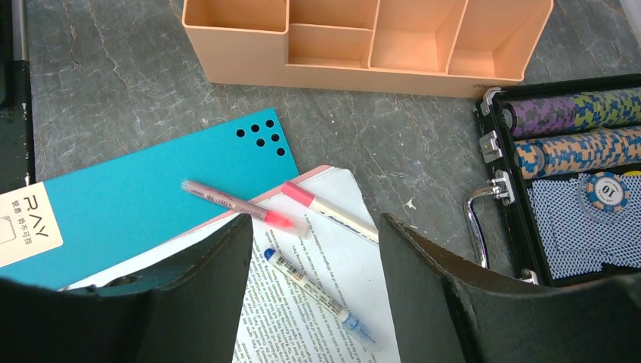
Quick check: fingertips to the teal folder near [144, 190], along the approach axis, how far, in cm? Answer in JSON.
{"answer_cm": 9.9}
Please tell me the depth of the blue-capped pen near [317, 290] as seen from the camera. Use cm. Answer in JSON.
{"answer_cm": 28.7}
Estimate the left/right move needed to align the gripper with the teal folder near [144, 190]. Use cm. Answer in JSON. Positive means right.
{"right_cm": -15.6}
